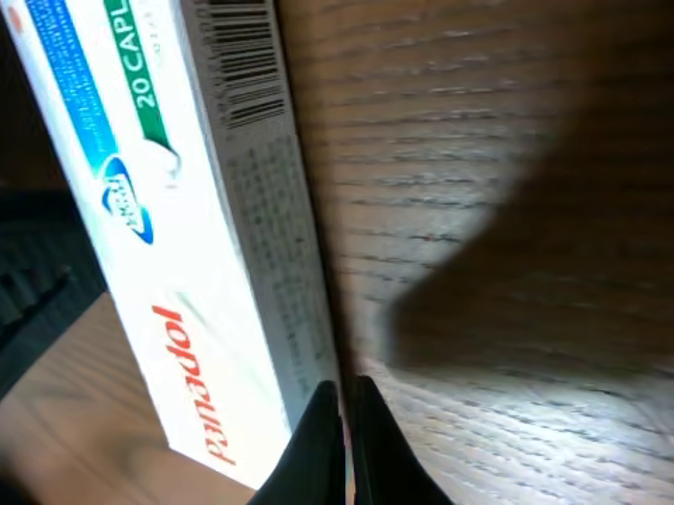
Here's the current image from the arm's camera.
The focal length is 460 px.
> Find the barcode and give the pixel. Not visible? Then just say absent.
column 245, row 63
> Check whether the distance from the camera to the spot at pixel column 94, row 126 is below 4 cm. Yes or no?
No
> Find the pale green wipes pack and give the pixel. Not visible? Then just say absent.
absent
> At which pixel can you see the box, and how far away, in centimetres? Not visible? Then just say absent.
column 159, row 239, 8.4 cm
